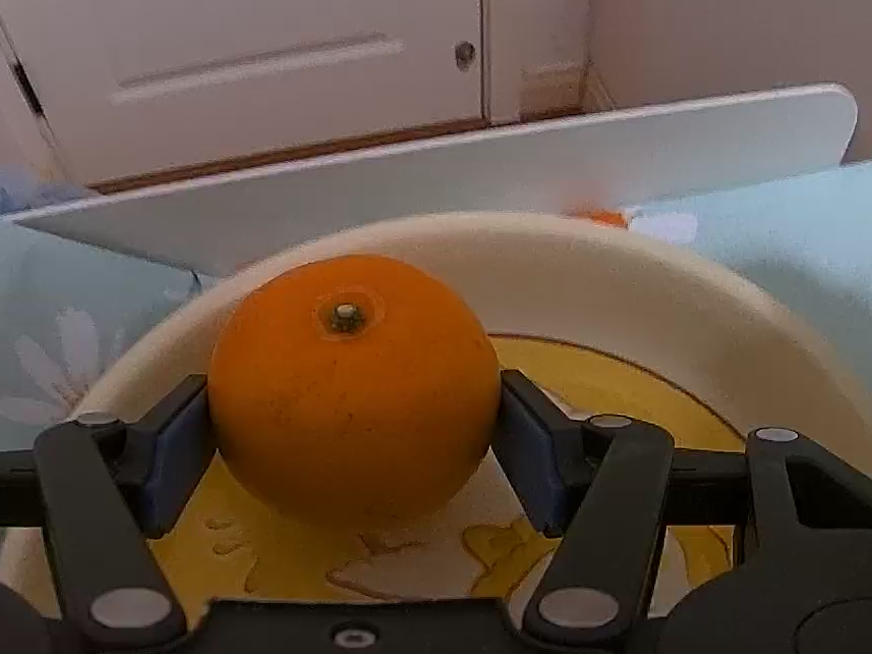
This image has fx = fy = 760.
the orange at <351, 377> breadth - 0.051m.
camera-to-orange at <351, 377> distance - 0.122m.
